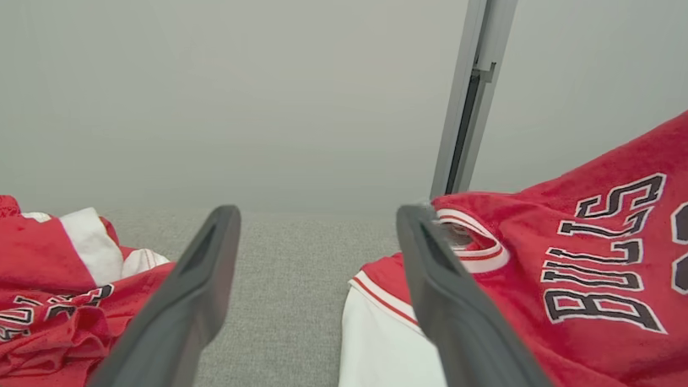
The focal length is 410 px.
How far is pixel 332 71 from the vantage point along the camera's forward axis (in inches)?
28.42

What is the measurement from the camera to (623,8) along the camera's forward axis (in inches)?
27.94

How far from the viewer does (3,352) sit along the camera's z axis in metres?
0.22

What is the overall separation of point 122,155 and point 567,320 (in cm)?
76.0

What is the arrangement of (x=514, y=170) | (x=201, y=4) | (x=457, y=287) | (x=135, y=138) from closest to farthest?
(x=457, y=287) → (x=201, y=4) → (x=135, y=138) → (x=514, y=170)

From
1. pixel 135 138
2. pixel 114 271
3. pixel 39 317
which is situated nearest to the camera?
pixel 39 317

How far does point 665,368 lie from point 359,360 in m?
0.17

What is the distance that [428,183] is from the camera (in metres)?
0.81

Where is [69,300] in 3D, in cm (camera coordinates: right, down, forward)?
(-17.5, 6.8, 25.3)

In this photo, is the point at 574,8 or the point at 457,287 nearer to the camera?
the point at 457,287

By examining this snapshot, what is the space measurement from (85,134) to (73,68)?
0.375 feet

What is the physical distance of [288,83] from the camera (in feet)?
2.38

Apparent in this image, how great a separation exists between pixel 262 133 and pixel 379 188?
24.5cm

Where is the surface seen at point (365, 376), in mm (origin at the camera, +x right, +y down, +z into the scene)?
(13, 108, 237)

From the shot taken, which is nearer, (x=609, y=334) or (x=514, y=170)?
(x=609, y=334)

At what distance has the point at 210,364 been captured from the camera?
255 millimetres

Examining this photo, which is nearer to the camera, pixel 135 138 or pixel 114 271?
pixel 114 271

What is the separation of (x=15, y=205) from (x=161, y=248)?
0.453ft

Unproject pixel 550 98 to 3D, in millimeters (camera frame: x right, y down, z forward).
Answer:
(375, -172, 765)

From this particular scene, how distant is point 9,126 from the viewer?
2.386 ft

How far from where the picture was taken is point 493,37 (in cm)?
72.5

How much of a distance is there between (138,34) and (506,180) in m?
0.71

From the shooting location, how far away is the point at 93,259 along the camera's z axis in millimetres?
263
